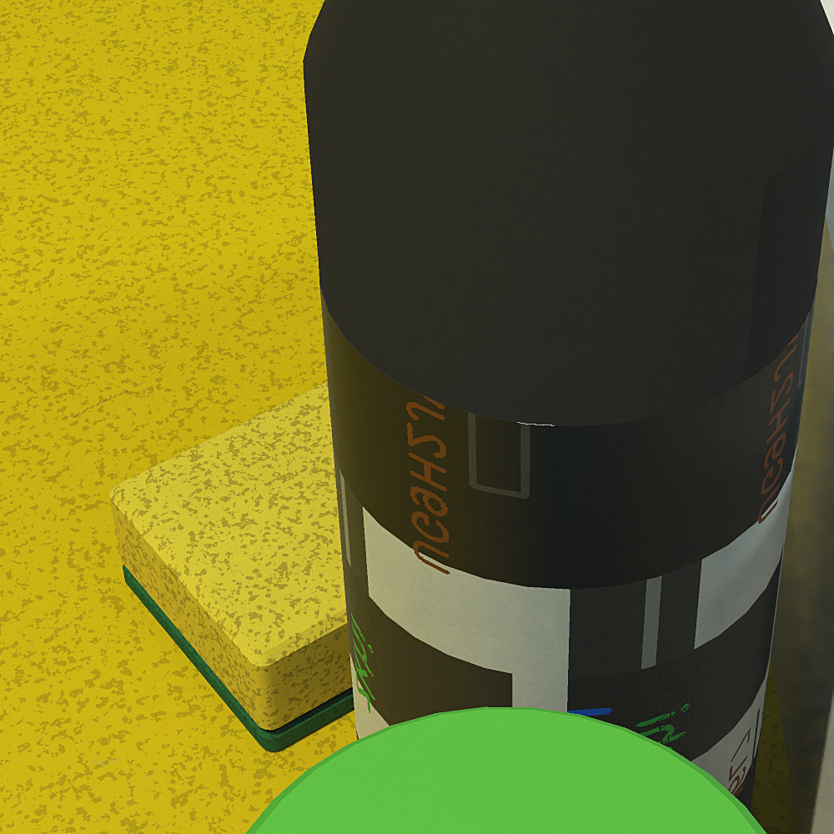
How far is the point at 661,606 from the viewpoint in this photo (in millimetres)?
331

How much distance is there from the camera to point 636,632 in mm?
333

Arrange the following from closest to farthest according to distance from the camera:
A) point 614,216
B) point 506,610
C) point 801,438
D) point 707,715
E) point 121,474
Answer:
point 614,216 < point 506,610 < point 707,715 < point 801,438 < point 121,474

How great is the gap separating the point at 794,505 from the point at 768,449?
0.105 metres

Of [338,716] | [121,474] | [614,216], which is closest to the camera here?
[614,216]

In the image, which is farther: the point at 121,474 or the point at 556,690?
the point at 121,474

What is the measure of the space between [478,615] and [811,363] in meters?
0.102

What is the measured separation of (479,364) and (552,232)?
2.7 centimetres

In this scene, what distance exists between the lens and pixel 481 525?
1.045ft

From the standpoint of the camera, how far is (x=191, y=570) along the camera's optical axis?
0.446m

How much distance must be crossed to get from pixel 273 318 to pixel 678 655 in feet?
0.761

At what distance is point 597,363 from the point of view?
293mm

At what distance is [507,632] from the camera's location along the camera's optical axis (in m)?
0.333

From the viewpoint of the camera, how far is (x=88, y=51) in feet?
2.104

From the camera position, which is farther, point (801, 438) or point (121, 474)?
point (121, 474)

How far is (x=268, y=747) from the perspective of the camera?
447 mm

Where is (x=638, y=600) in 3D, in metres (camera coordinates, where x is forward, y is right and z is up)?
(0.328, 0.034, -0.028)

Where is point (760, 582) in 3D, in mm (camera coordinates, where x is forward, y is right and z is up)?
(347, 56, -27)

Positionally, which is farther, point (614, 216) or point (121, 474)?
point (121, 474)

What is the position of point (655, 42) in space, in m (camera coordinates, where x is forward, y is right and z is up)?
(0.269, 0.030, 0.047)

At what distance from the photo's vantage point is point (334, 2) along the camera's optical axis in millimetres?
294

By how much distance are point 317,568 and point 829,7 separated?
15.4 centimetres

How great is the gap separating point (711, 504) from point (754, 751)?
0.281ft
